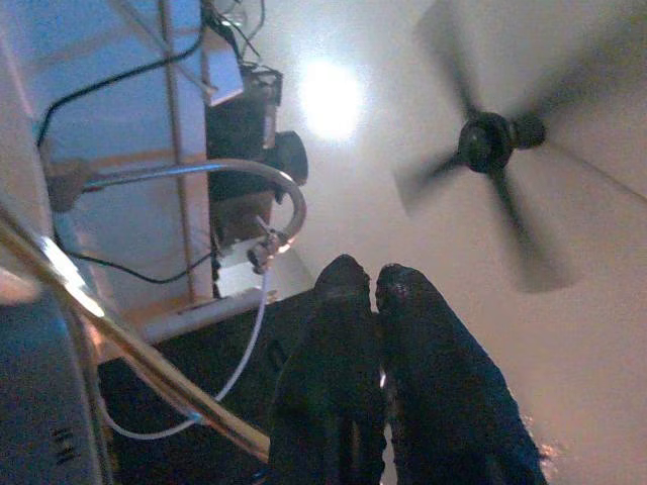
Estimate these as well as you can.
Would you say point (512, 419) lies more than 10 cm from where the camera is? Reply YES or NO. NO.
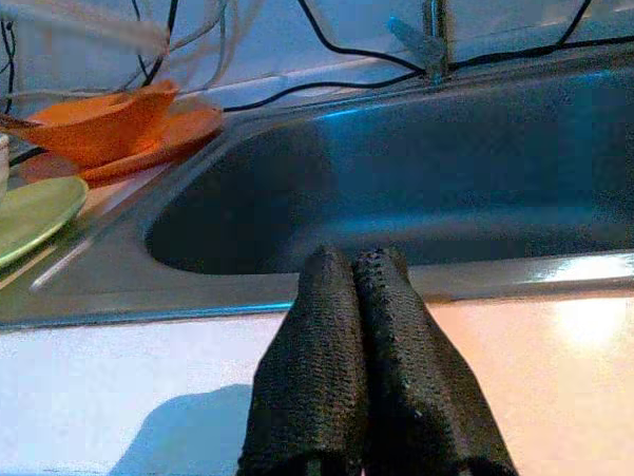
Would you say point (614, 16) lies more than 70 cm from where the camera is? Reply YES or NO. NO.
